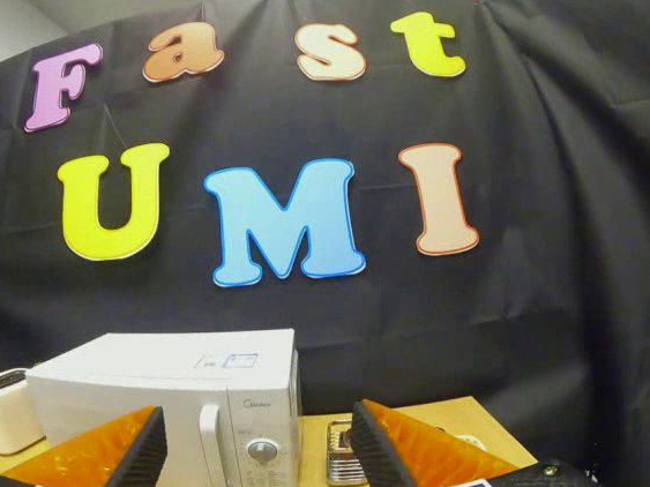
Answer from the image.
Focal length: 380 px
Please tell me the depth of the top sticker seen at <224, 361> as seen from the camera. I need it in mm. about 498 millimeters
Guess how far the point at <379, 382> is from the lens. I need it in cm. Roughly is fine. about 81 centimeters
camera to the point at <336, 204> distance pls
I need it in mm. about 842 millimeters
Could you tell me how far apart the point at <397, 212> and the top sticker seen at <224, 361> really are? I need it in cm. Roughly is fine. about 55 centimeters
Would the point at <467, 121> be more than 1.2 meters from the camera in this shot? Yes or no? no
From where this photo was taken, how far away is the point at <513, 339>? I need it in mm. about 811 millimeters
